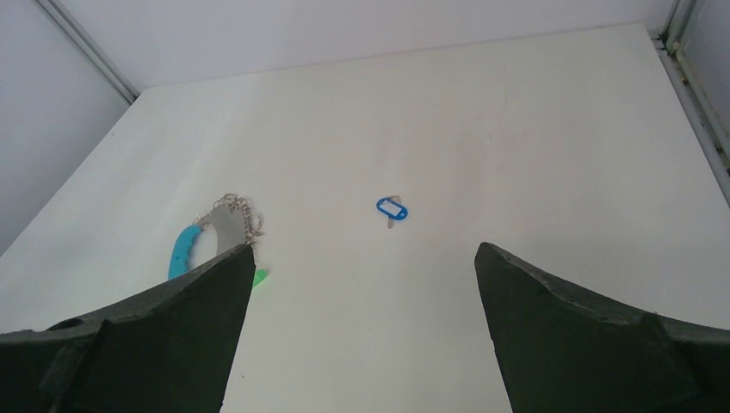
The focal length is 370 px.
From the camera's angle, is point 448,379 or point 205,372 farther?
point 448,379

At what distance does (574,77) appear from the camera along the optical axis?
1.890 feet

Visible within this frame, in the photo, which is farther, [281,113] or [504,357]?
[281,113]

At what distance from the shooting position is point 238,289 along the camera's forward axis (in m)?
0.129

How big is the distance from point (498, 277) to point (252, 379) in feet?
1.235

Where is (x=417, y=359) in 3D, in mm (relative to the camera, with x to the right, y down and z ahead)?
(51, 157, 381)

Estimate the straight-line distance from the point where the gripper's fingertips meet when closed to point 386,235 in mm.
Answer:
336

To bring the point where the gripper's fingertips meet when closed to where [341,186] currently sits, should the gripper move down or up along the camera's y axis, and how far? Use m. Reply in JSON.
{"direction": "up", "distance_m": 0.048}

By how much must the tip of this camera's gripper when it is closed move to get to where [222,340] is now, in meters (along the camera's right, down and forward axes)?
(-0.044, 0.025, -0.034)

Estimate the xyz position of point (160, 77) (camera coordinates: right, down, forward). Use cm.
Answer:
(-52.1, -32.5, 91.8)

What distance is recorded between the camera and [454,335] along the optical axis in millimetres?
386

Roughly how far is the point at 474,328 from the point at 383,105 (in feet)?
1.359

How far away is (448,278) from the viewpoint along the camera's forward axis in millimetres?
427

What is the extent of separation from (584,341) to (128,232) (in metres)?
0.702

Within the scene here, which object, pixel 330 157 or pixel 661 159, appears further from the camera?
pixel 330 157

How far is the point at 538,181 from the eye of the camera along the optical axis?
0.475m

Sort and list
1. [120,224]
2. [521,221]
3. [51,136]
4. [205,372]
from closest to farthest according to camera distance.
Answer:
1. [205,372]
2. [521,221]
3. [120,224]
4. [51,136]

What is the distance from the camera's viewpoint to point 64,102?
0.831 metres

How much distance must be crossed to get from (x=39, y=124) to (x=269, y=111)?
0.511 m

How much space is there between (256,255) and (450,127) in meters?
0.349

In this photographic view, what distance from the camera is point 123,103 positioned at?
37.95 inches

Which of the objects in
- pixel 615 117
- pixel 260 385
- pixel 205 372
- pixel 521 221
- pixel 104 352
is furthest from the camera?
pixel 615 117

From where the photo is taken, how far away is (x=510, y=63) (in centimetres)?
63.6

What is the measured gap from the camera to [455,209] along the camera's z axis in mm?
481

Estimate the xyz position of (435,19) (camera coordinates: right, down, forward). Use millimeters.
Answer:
(123, -348, 683)

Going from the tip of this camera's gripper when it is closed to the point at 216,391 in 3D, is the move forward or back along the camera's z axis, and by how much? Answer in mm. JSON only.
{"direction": "back", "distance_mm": 38}

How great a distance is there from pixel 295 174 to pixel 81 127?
63.2cm
